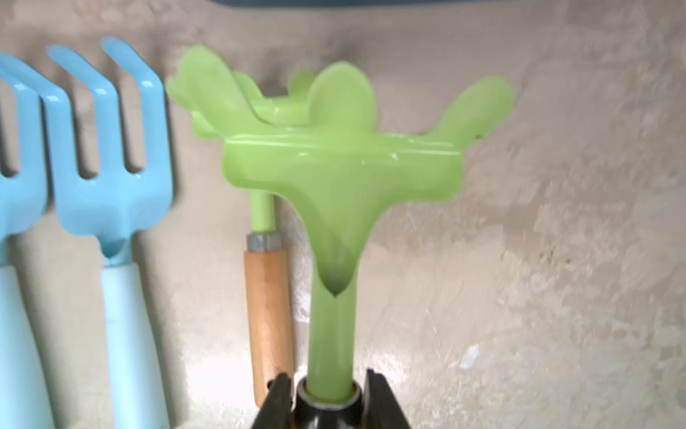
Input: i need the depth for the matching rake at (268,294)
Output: Approximately 0.159 m.
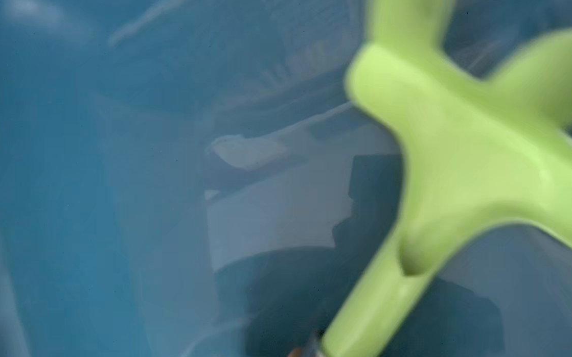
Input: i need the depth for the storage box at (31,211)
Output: Approximately 0.116 m.
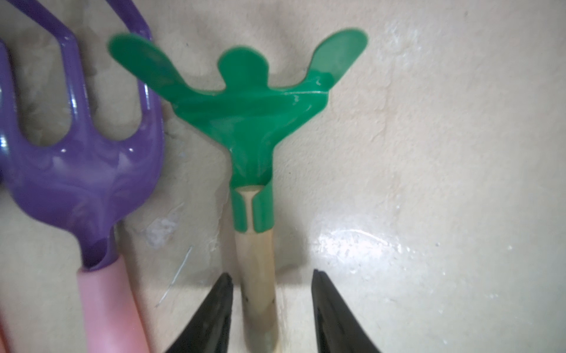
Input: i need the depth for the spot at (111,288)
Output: Approximately 0.090 m.
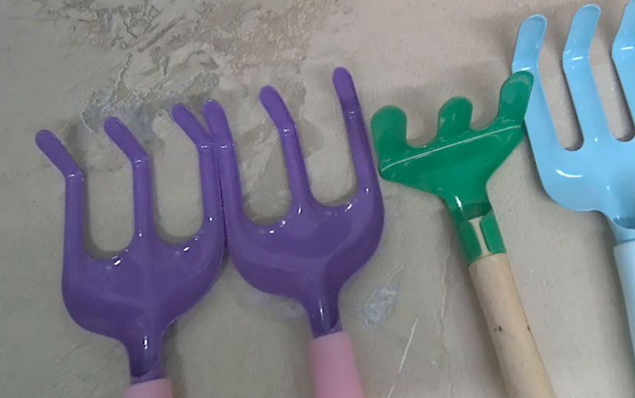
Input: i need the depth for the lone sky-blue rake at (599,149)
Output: Approximately 0.211 m.
